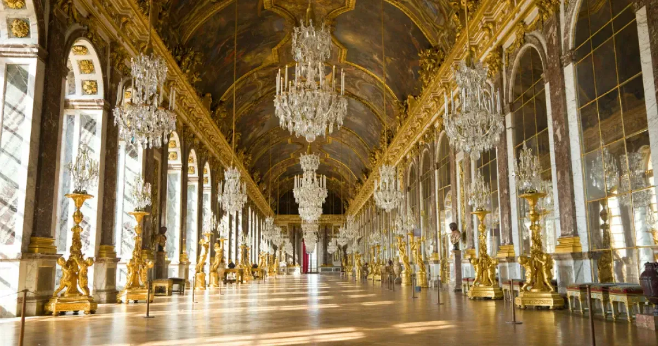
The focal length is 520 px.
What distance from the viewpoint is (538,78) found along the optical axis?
10656 mm

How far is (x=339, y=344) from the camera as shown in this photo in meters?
5.09

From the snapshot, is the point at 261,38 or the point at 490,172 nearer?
the point at 490,172

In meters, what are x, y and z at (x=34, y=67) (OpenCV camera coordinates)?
(-4.81, -1.71, 8.50)

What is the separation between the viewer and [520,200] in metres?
11.3

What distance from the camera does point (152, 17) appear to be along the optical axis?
506 inches

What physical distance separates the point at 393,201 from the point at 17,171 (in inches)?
385

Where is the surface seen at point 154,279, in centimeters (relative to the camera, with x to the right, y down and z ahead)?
(-488, 296, 1455)

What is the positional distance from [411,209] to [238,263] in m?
11.8

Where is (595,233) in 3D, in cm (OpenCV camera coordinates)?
(434, 98, 849)

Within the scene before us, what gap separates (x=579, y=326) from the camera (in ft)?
20.9

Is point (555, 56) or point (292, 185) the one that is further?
point (292, 185)

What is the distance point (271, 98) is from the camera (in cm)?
2694

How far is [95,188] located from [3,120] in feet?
9.31

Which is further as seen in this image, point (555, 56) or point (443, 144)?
point (443, 144)

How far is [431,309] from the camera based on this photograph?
29.8ft

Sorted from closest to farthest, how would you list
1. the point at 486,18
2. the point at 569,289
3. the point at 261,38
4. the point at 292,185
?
the point at 569,289 < the point at 486,18 < the point at 261,38 < the point at 292,185

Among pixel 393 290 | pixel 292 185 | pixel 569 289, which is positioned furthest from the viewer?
pixel 292 185

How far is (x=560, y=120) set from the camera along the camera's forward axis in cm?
936

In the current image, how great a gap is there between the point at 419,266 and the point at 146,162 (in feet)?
34.3

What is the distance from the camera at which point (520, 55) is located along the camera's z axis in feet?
37.3

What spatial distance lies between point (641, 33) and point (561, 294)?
4.45 metres

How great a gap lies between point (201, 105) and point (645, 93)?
1472 cm
